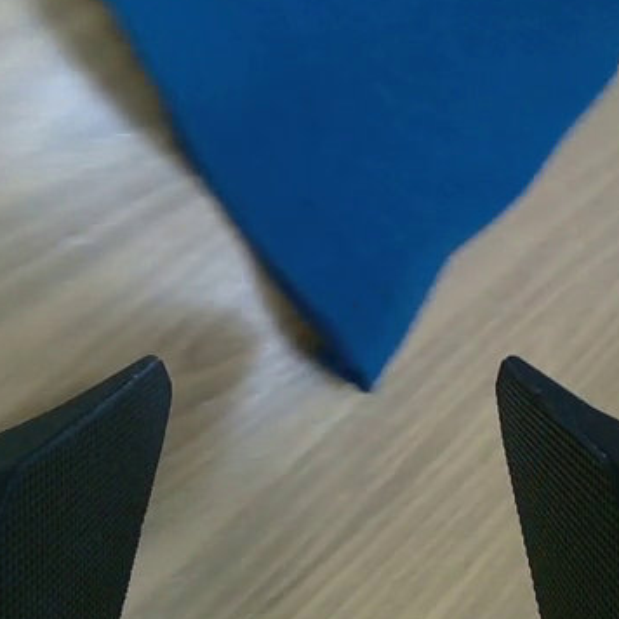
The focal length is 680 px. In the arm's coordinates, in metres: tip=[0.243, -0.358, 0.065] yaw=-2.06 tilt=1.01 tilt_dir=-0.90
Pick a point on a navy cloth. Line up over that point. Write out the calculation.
Navy cloth: pixel (374, 40)
Spot straight below the gripper: (239, 358)
Gap right in the image: about 0.042 m
Gap up in the image: about 0.096 m
Image right, in the arm's axes = (cos(yaw), sin(yaw)) = (cos(-2.06), sin(-2.06)) = (-0.470, -0.883)
Image up, in the arm's axes = (-sin(yaw), cos(yaw)) = (0.883, -0.470)
Move = gap right * image right + gap up * image up = 0.042 * (-0.470, -0.883) + 0.096 * (0.883, -0.470) = (0.065, -0.082) m
Goal = tip + move = (0.243, -0.358) + (0.065, -0.082) = (0.308, -0.440) m
Distance to move = sqrt(0.065^2 + (-0.082)^2) = 0.105 m
Lined up to begin with (within 0.02 m)? 0.105 >= 0.02, so no
